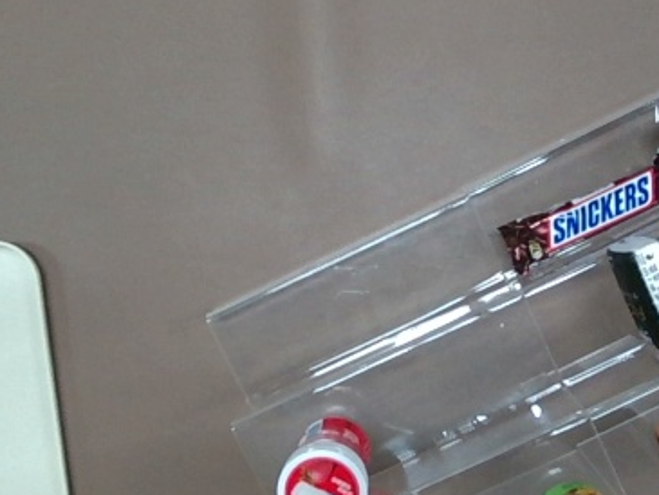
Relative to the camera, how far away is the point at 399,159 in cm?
57.0

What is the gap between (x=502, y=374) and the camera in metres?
0.559

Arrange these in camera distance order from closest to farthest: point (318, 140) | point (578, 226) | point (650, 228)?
1. point (578, 226)
2. point (650, 228)
3. point (318, 140)

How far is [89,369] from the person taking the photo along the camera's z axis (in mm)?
601

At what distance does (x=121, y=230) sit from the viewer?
1.954 ft

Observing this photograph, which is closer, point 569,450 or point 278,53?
point 569,450

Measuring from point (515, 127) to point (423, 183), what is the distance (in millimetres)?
85

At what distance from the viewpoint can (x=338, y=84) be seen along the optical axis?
57.6 cm

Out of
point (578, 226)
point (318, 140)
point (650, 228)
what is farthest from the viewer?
point (318, 140)

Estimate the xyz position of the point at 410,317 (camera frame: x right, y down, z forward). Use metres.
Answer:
(0.064, 0.055, 0.564)

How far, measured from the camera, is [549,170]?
554mm

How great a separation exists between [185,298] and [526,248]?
0.274 metres

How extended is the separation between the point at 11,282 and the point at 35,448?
0.447ft

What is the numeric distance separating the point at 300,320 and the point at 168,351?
111 mm

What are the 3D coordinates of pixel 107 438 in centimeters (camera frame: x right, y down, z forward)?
(-18.0, 15.7, 60.0)

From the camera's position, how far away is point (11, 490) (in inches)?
23.98

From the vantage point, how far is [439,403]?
564 millimetres

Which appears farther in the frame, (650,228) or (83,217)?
(83,217)

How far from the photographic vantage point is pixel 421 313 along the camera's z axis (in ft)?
1.848

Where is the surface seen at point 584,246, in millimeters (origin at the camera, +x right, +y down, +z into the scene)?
(195, -1, 534)

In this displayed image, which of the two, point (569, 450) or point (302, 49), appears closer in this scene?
point (569, 450)

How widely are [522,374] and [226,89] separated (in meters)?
0.325

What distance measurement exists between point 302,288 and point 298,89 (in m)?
0.155
